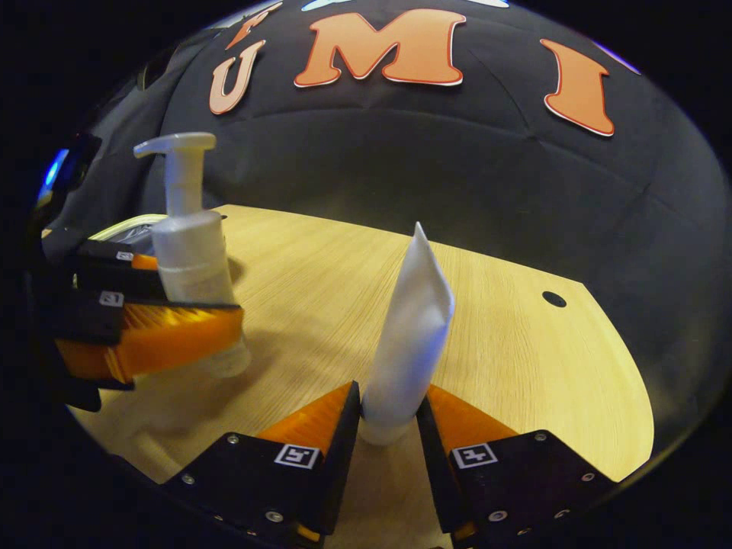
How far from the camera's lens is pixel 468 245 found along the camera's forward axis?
50.3 cm

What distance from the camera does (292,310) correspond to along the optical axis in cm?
30.1

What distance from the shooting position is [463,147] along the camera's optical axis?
372 millimetres

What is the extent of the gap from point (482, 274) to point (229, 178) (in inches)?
29.50

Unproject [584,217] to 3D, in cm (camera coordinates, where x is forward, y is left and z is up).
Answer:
(33.7, -44.0, 13.9)

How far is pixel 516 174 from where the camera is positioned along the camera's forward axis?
360 millimetres

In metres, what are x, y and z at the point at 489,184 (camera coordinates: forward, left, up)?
(0.399, -0.232, 0.198)

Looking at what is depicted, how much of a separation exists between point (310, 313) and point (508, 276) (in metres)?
0.375

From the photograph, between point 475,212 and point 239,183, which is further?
point 239,183

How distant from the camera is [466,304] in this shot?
33.8 cm

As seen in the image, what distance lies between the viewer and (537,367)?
0.224 metres

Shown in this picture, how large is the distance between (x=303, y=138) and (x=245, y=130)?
0.690 ft

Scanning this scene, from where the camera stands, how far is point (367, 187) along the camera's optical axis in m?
0.504

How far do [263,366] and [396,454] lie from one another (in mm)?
154

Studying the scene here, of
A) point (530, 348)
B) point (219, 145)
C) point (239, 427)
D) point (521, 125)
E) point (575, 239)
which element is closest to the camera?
point (239, 427)

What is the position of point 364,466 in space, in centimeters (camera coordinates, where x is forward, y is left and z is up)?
(12.7, 0.5, -15.9)

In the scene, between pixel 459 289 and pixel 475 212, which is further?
pixel 475 212

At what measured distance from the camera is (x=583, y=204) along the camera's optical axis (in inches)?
12.71

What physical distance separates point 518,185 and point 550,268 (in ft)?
0.770

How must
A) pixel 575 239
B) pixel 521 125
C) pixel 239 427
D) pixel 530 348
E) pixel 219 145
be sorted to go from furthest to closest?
pixel 219 145 > pixel 575 239 > pixel 521 125 > pixel 530 348 > pixel 239 427

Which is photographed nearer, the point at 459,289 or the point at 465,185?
the point at 459,289

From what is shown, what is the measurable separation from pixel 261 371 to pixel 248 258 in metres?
0.276

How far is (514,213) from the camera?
1.351 ft
